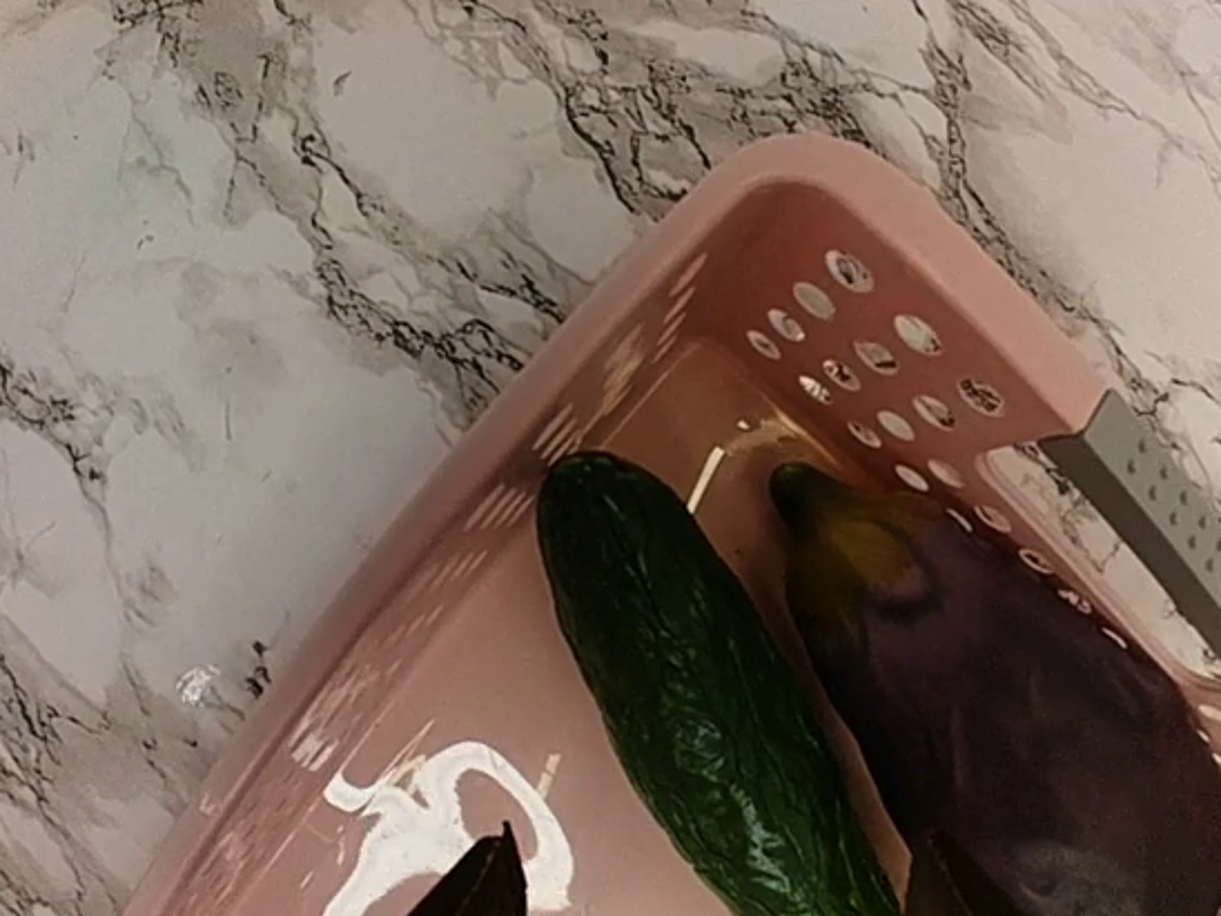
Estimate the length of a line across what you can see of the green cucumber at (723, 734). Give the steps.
Physical span ≈ 3.8 cm
Endpoints: (629, 778), (805, 697)
Span in pixels = sqrt((805 - 629)^2 + (778 - 697)^2) = 194 px
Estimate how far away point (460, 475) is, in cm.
9.0
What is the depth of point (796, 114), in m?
0.184
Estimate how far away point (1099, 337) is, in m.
0.199
